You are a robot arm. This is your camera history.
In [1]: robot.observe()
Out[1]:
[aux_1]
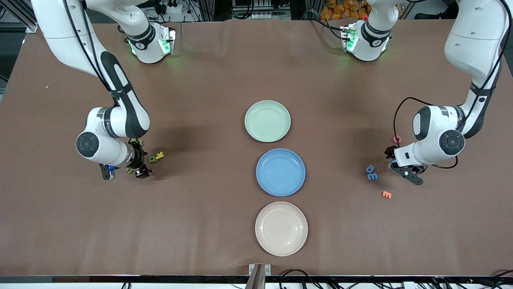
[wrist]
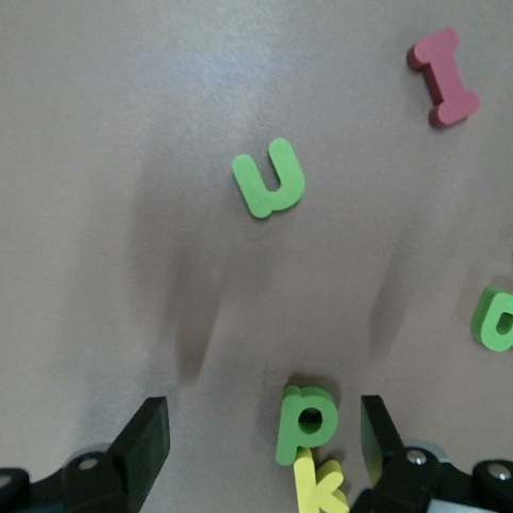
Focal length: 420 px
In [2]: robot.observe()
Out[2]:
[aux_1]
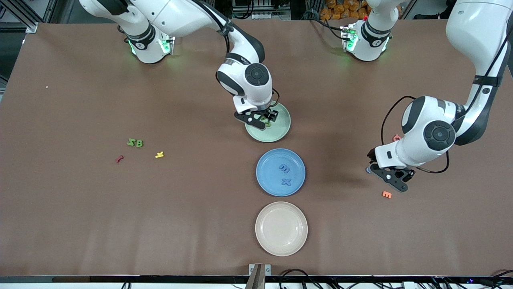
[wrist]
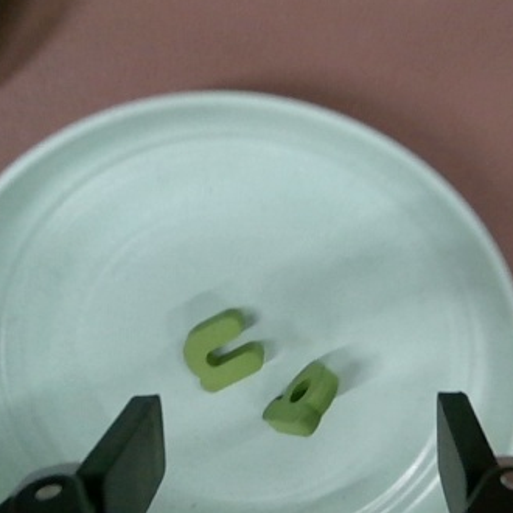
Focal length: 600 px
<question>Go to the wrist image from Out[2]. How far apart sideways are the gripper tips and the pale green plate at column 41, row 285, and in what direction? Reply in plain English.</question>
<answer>The horizontal offset in the image from the tool tip to the pale green plate at column 41, row 285 is 9.2 cm to the left.</answer>
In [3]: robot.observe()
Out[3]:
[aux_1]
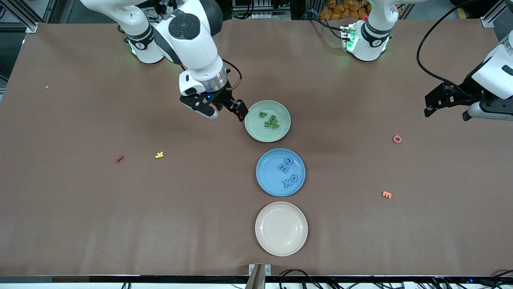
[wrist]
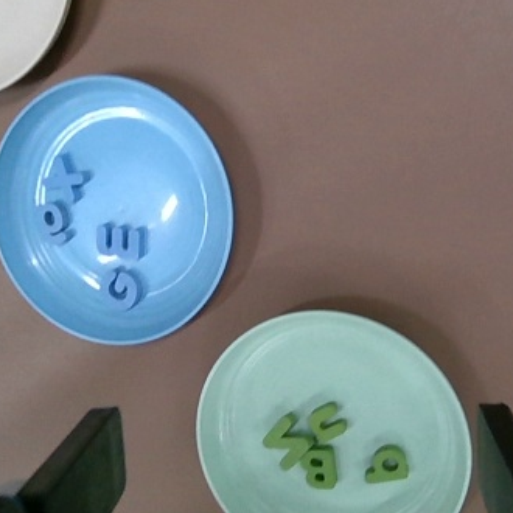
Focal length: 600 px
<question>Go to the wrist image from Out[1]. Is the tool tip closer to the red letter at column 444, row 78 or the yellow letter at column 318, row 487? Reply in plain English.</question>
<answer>Measured against the red letter at column 444, row 78 and the yellow letter at column 318, row 487, the gripper tips sit closer to the yellow letter.</answer>
